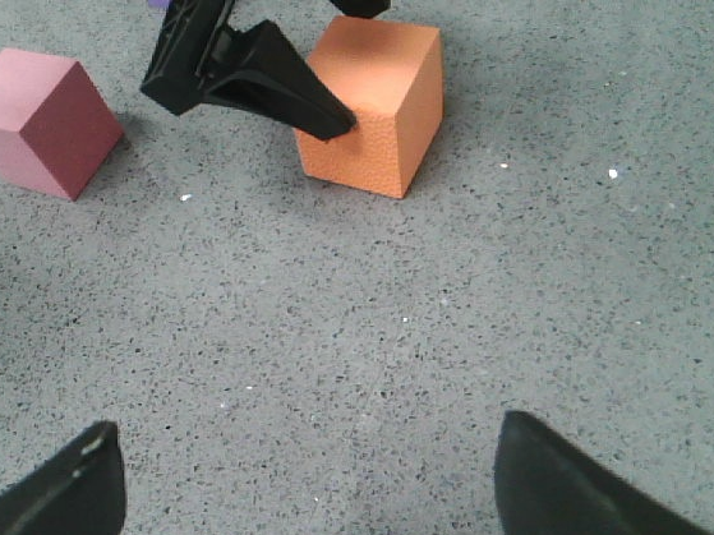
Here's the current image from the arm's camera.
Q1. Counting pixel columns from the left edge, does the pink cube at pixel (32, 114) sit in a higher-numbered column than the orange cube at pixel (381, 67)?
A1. no

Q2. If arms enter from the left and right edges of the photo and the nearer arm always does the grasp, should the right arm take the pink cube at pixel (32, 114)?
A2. no

